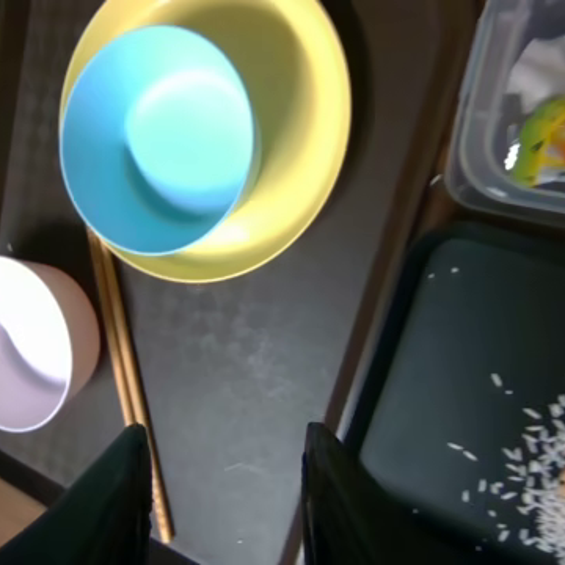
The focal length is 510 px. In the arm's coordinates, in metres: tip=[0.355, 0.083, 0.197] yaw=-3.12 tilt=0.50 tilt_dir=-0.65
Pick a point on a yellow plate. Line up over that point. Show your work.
Yellow plate: at (275, 36)
Spot straight below the gripper: (368, 303)
Offset right in the picture ≈ -0.056 m
Offset up in the picture ≈ 0.146 m
Picture right, in the arm's axes = (cos(yaw), sin(yaw)) = (cos(-3.12), sin(-3.12)) = (-1.000, -0.022)
Picture up, in the arm's axes = (-sin(yaw), cos(yaw)) = (0.022, -1.000)
Move = offset right × picture right + offset up × picture up = -0.056 × (-1.000, -0.022) + 0.146 × (0.022, -1.000) = (0.059, -0.145) m
Target = tip + move = (0.355, 0.083) + (0.059, -0.145) = (0.414, -0.062) m
Distance to move = √(0.059² + (-0.145)²) = 0.157 m
Already lined up (within 0.02 m)? 0.157 ≥ 0.02, so no
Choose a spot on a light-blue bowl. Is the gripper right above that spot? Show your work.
Light-blue bowl: at (159, 146)
Spot straight below the gripper: (368, 303)
Offset right in the picture ≈ -0.130 m
Offset up in the picture ≈ 0.090 m
Picture right, in the arm's axes = (cos(yaw), sin(yaw)) = (cos(-3.12), sin(-3.12)) = (-1.000, -0.022)
Picture up, in the arm's axes = (-sin(yaw), cos(yaw)) = (0.022, -1.000)
Move = offset right × picture right + offset up × picture up = -0.130 × (-1.000, -0.022) + 0.090 × (0.022, -1.000) = (0.132, -0.087) m
Target = tip + move = (0.355, 0.083) + (0.132, -0.087) = (0.487, -0.004) m
Distance to move = √(0.132² + (-0.087)²) = 0.158 m
Lined up (within 0.02 m)? 0.158 ≥ 0.02, so no
